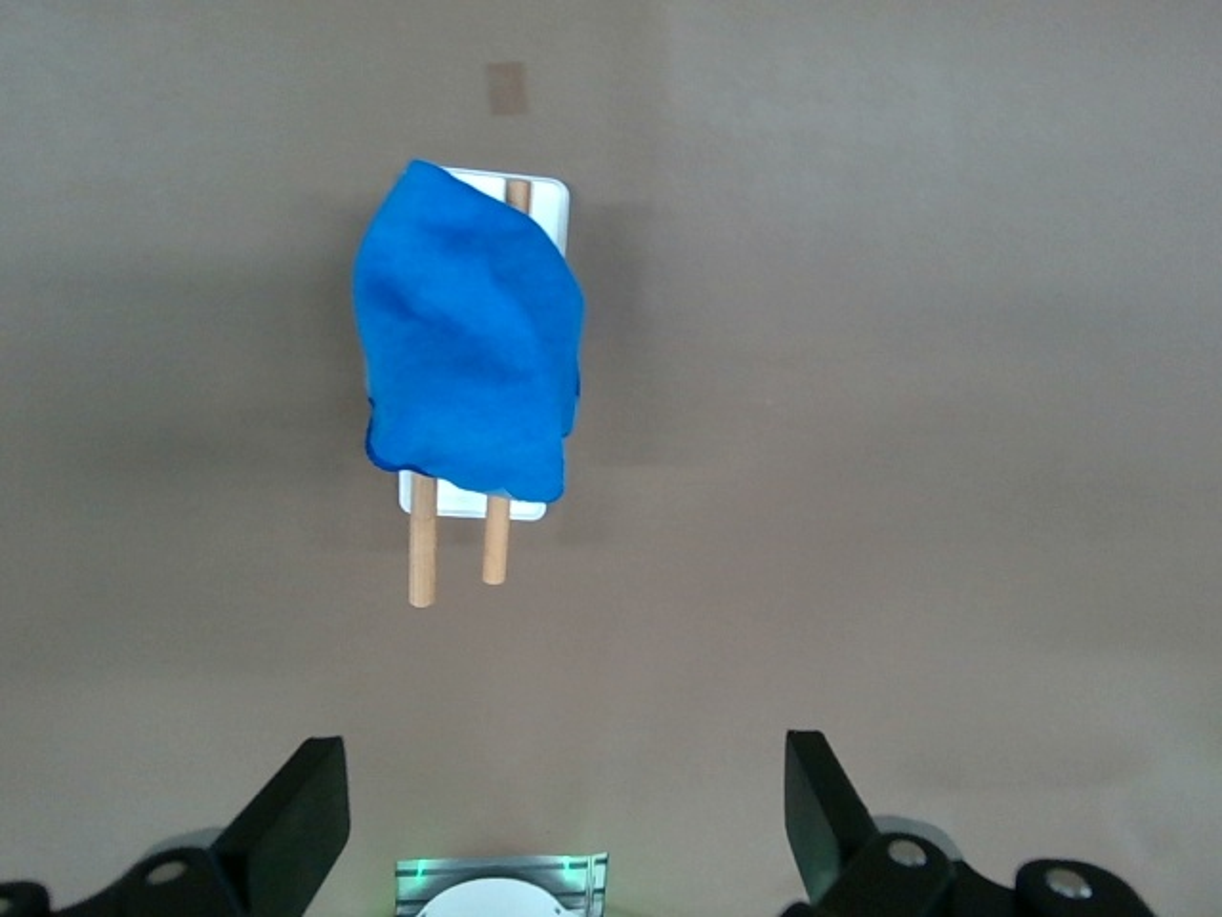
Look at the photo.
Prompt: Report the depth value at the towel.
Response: roughly 14.2 in

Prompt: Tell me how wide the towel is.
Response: roughly 4.7 in

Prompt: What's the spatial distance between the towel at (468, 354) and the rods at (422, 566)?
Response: roughly 5.2 in

